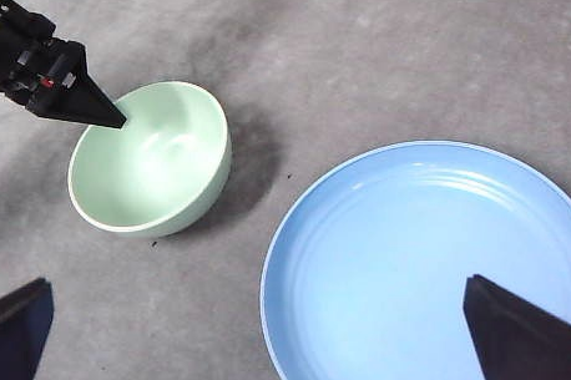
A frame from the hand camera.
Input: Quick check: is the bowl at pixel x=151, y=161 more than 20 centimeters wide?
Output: no
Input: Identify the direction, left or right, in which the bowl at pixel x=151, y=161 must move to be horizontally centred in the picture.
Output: right
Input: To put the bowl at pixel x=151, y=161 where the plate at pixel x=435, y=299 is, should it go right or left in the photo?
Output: right
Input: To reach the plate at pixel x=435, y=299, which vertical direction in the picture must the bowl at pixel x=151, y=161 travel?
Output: down
